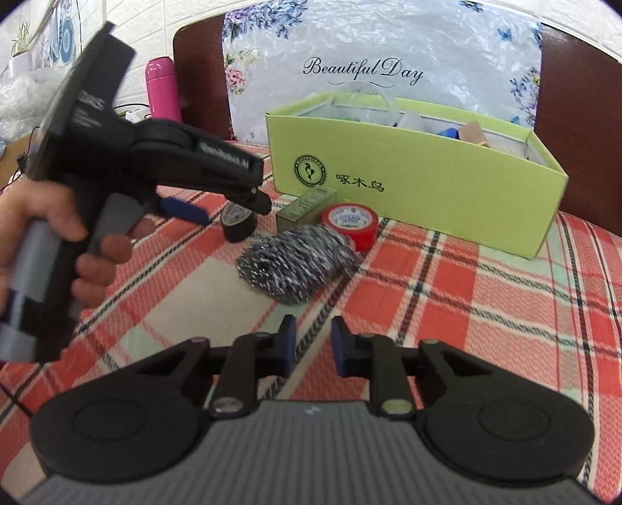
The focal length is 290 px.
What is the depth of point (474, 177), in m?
0.197
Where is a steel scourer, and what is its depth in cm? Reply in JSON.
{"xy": [296, 268], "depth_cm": 18.8}
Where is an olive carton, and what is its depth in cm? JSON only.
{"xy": [307, 206], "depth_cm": 24.3}
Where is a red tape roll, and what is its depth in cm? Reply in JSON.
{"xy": [352, 223], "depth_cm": 22.9}
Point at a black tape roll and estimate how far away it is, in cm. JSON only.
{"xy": [237, 223], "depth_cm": 23.8}
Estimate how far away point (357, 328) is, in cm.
17.2
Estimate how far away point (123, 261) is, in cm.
13.2
